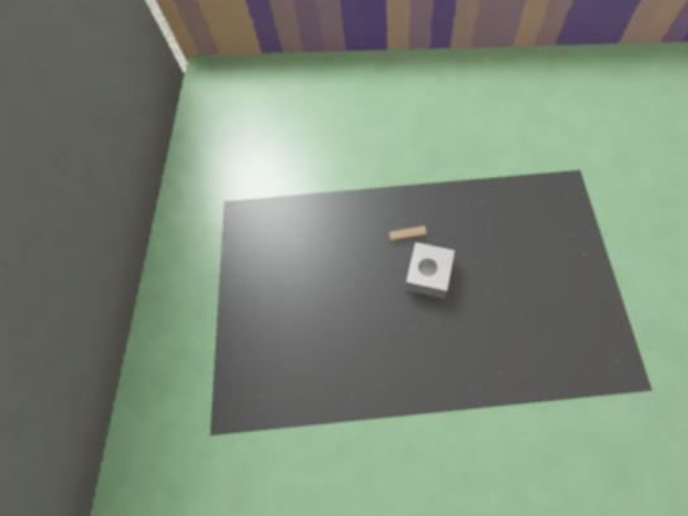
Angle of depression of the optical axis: 66 deg
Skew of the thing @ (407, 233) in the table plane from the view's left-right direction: 8 deg
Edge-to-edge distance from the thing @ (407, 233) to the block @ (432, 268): 2.7 cm
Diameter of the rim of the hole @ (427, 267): 3.1 cm
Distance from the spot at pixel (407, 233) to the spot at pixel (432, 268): 7.6 cm
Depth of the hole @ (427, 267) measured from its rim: 2.6 cm
